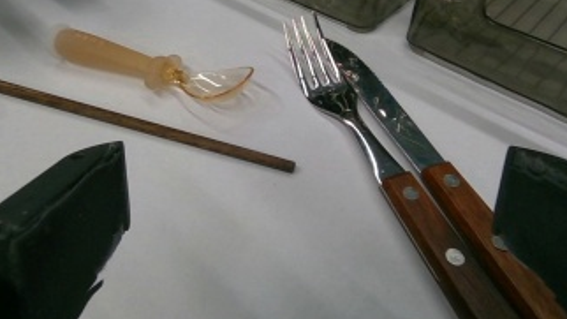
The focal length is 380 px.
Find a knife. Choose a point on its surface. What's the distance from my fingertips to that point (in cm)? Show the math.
Where the fingertips would meet: at (301, 149), depth ≈ 11.2 cm
Knife: at (529, 295), depth ≈ 11.5 cm
Ahead = object depth - fingertip depth = 11.5 - 11.2 = 0.3 cm
Right of the fingertips ≈ 7.0 cm
Down from the fingertips ≈ 4.5 cm
Distance = √(ahead² + right² + down²) = √(0.3² + 7.0² + 4.5²) = 8.3 cm
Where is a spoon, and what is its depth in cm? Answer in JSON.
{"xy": [85, 50], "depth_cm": 21.3}
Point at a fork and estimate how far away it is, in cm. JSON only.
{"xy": [486, 316], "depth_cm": 11.3}
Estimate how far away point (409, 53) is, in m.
0.213
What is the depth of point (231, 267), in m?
0.137
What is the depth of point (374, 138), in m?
0.169
